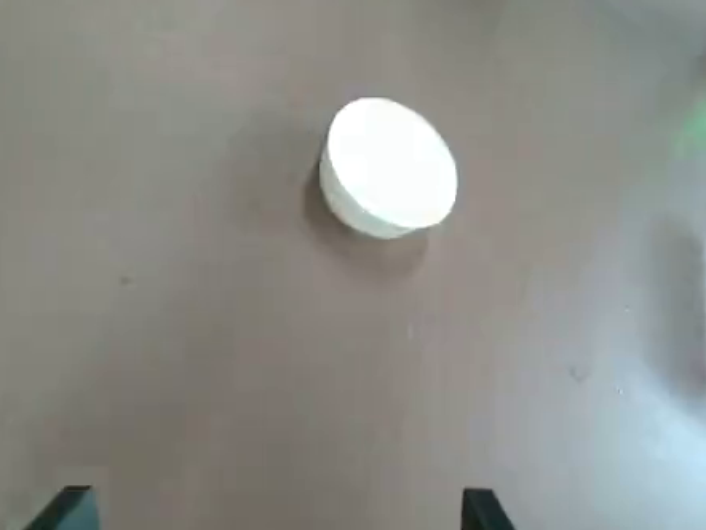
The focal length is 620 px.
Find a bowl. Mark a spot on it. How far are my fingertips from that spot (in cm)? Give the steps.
Where the fingertips would meet: at (282, 497), depth ≈ 15.6 cm
Bowl: at (390, 168), depth ≈ 51.1 cm
Forward = object depth − fingertip depth = 51.1 − 15.6 = 35.5 cm
Right of the fingertips ≈ 7.0 cm
Down from the fingertips ≈ -15.6 cm
Distance = √(forward² + right² + down²) = √(35.5² + 7.0² + (-15.6)²) = 39.4 cm
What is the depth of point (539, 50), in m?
0.731
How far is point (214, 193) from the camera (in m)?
0.476
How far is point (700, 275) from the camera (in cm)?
70.0
